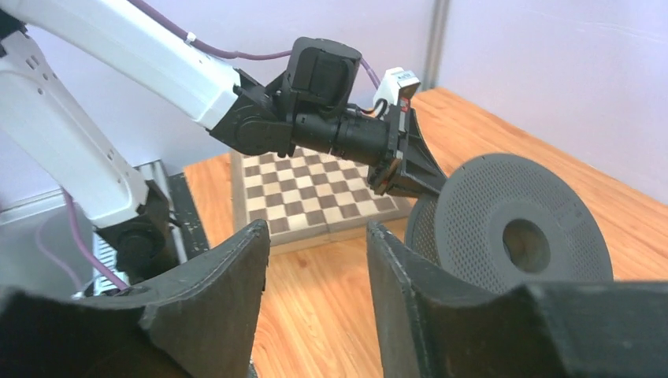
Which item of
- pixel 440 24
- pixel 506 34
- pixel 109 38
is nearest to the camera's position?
pixel 109 38

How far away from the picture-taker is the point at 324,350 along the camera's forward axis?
1.351 feet

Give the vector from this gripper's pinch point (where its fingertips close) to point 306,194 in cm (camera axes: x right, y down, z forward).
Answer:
(-3.7, -0.4, 43.6)

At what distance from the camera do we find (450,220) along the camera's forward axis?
1.037ft

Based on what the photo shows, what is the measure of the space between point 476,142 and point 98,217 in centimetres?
69.1

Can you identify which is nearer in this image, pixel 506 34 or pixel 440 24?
pixel 506 34

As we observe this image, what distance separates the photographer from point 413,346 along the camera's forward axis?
65 millimetres

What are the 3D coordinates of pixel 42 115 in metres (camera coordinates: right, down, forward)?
(-0.260, -0.065, 0.302)

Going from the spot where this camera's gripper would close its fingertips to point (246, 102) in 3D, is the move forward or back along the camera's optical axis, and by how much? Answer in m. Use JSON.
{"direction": "forward", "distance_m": 0.182}

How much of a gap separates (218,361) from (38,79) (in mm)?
340

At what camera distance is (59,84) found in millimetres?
318

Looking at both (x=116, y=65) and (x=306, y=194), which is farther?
(x=306, y=194)

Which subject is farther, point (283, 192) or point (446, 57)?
point (446, 57)

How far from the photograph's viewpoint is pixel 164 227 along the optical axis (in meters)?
0.421

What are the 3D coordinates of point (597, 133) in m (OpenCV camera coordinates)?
(0.502, -0.101, 0.630)

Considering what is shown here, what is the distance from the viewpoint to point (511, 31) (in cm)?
71.0

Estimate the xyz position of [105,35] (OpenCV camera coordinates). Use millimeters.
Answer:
(-182, -123, 271)

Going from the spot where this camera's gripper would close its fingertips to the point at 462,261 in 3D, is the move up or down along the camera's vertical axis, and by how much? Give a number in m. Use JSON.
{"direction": "down", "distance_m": 0.049}

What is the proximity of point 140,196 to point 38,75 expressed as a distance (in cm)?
15.1

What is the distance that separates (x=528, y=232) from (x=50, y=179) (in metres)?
0.783

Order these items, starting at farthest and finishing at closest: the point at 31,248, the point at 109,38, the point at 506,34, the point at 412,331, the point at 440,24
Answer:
1. the point at 440,24
2. the point at 506,34
3. the point at 31,248
4. the point at 109,38
5. the point at 412,331

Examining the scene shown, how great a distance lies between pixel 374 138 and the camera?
14.92 inches

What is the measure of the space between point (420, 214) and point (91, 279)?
0.476m

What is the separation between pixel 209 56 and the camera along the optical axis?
1.075 ft

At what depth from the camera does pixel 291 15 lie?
2.217ft

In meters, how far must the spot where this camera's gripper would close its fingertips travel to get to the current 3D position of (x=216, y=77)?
0.226

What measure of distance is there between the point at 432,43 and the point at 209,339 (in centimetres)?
95.3
